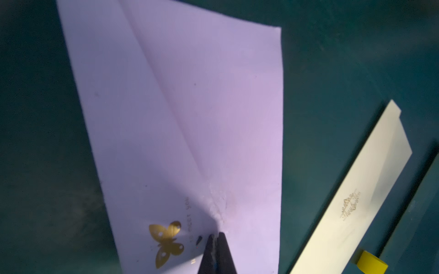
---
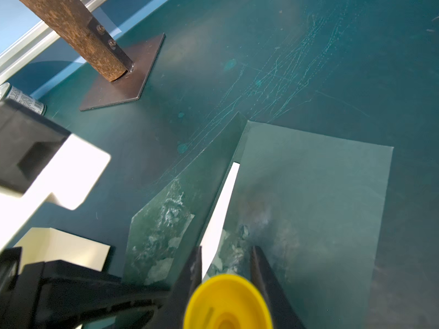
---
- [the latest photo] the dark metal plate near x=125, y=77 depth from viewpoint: 329 millimeters
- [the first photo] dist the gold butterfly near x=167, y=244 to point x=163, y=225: 14 millimeters
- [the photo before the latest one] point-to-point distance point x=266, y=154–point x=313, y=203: 84 millimeters
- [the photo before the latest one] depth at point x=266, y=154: 116 millimeters
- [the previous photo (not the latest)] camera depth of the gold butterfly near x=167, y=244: 101 millimeters
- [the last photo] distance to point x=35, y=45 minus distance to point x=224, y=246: 239 millimeters
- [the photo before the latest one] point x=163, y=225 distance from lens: 98 millimeters
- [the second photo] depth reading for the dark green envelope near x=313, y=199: 145 millimeters
